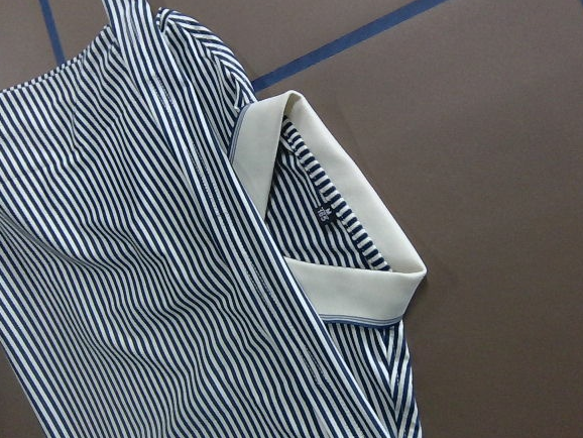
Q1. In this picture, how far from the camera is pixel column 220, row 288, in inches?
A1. 13.2

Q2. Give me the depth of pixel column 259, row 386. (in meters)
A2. 0.326

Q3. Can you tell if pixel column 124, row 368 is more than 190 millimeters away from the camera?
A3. Yes

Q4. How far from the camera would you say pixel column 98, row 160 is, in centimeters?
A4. 38.3

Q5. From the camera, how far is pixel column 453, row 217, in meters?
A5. 0.308

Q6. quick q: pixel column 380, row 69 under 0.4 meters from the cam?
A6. Yes

